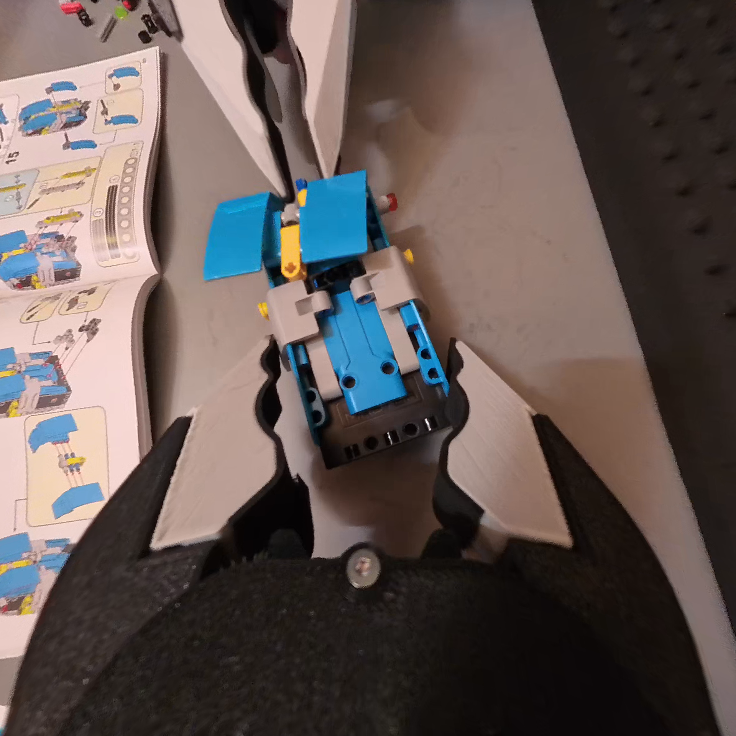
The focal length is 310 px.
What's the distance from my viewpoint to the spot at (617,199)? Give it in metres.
about 0.163 m
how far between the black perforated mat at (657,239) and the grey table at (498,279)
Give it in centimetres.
about 7.3 cm
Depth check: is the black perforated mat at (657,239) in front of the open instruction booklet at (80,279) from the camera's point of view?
yes
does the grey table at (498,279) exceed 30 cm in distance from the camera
no
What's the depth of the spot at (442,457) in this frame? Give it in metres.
about 0.078 m
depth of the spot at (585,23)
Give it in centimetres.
about 18.4 cm
